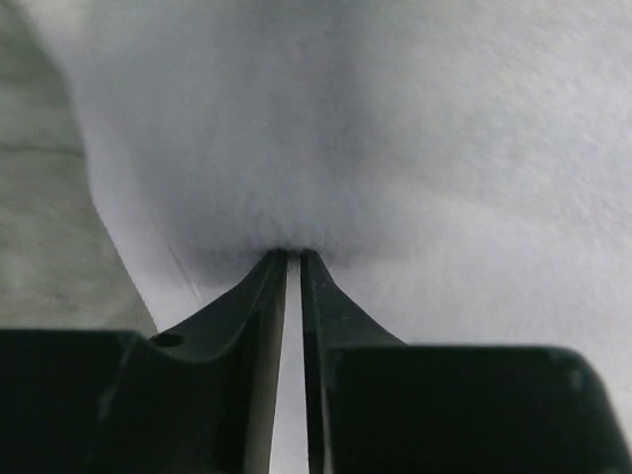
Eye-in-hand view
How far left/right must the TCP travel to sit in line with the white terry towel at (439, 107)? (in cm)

right: 4.2 cm

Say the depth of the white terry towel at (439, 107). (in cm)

12.6 cm

